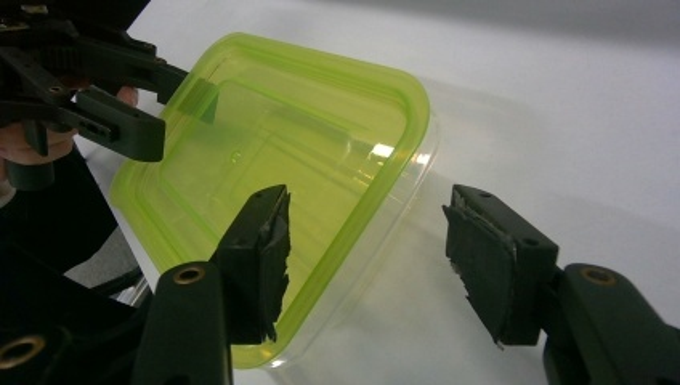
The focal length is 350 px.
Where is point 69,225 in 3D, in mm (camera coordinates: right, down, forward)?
(-862, 107, 1106)

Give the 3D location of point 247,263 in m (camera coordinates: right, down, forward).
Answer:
(-0.019, 0.015, 0.071)

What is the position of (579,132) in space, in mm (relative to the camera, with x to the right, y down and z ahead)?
(91, -23, 131)

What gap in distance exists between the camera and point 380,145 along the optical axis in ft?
0.57

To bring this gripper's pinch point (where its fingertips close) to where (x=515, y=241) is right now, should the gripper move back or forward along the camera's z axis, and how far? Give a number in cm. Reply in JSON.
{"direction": "back", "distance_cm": 4.3}

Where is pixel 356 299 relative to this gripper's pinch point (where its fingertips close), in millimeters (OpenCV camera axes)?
(-1, 39, 37)

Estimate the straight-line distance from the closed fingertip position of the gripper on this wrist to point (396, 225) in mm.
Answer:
45

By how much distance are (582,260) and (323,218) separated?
0.11 m

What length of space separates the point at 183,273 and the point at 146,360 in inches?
0.85

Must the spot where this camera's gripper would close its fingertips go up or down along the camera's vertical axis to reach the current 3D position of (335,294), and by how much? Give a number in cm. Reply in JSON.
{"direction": "down", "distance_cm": 3.9}

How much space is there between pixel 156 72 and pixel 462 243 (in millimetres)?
203

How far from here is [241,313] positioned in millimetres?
74

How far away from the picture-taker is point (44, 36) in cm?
19.2

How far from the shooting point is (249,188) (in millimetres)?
205

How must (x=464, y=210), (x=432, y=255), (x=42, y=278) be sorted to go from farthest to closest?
(x=42, y=278) > (x=432, y=255) > (x=464, y=210)

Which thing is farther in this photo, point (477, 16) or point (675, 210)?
point (477, 16)

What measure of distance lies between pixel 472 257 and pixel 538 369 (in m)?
0.05

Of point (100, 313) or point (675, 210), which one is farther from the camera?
point (100, 313)

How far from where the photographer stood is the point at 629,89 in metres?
0.13

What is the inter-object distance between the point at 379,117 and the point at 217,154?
0.12 metres

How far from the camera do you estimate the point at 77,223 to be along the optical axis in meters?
1.12

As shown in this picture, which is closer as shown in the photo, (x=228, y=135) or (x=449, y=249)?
(x=449, y=249)

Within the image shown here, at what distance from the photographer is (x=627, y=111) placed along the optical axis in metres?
0.13

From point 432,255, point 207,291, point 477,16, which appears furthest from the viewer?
point 477,16

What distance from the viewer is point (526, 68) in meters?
0.15

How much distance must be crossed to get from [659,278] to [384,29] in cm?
17.3

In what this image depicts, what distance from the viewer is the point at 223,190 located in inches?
8.46
